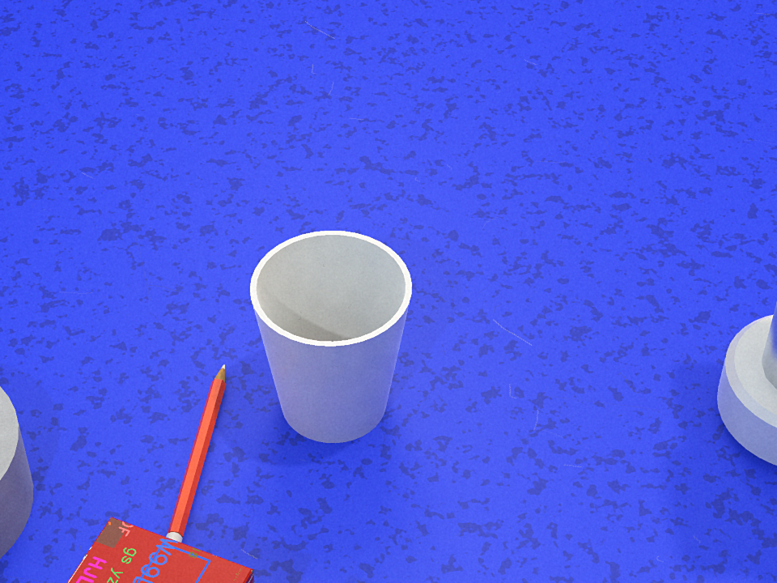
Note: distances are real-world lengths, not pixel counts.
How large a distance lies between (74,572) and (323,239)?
8.68 inches

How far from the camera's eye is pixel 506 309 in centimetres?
89.5

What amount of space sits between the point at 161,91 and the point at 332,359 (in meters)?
0.33

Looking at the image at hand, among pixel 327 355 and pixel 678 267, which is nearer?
pixel 327 355

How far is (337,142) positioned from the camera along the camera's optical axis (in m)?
0.99

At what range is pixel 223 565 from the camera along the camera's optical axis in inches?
26.87

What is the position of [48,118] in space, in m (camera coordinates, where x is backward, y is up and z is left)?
(-1.008, 0.109, 0.213)

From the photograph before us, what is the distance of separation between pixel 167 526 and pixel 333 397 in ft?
0.34

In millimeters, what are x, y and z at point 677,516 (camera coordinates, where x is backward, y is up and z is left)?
(-797, -112, -144)

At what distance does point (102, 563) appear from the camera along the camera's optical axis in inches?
26.88

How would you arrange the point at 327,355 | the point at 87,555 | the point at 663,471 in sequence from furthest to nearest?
the point at 663,471 → the point at 327,355 → the point at 87,555

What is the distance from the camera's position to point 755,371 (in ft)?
2.68

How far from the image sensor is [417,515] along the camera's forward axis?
0.80 metres

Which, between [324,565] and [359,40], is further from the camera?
[359,40]

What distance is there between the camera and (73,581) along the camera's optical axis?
676mm

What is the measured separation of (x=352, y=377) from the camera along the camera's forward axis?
78.2cm

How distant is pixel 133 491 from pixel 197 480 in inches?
1.29

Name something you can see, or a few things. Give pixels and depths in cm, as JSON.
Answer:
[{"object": "pencil", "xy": [197, 457], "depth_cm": 81.1}]
